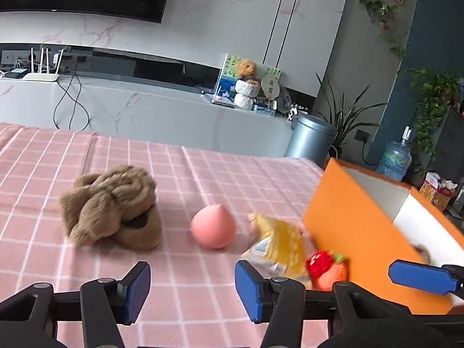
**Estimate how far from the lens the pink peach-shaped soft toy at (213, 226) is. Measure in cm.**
33.7 cm

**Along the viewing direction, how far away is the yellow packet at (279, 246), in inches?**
13.0 in

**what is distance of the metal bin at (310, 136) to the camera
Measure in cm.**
157.1 cm

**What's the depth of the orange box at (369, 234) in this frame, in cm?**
29.7 cm

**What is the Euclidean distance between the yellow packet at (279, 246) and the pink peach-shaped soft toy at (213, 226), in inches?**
3.2 in

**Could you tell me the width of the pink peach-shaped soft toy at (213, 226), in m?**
0.053 m

